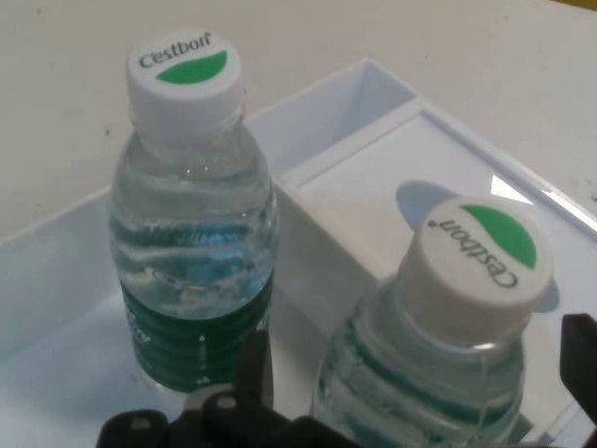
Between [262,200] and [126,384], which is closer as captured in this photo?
[262,200]

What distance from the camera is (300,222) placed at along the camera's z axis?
303mm

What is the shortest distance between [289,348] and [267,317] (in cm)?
6.7

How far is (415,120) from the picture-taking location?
349 mm

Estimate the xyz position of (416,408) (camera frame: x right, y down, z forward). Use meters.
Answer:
(0.032, 0.049, 0.177)

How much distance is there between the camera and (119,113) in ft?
1.45

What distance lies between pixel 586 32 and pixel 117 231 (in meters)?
0.48

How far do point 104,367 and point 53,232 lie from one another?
7.5cm

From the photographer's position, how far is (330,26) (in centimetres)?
53.0

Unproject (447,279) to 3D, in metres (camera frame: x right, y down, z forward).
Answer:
(0.033, 0.012, 0.147)

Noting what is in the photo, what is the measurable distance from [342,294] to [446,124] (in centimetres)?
10.9

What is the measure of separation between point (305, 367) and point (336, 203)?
3.43 inches

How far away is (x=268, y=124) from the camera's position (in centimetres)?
34.7

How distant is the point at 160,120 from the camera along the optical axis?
0.18 m

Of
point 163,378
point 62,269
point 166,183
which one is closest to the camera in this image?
point 166,183

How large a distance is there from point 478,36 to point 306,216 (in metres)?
0.32

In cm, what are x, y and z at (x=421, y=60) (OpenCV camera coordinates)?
(9.5, -12.7, 51.3)

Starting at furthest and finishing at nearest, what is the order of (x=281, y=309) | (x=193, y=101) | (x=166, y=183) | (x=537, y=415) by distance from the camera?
(x=281, y=309) > (x=537, y=415) > (x=166, y=183) > (x=193, y=101)

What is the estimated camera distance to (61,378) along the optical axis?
31.5 centimetres

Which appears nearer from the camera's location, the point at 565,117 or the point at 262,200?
the point at 262,200

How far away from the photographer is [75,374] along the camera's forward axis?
1.038ft

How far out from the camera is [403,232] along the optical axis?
300 mm

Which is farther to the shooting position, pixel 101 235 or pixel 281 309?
pixel 281 309
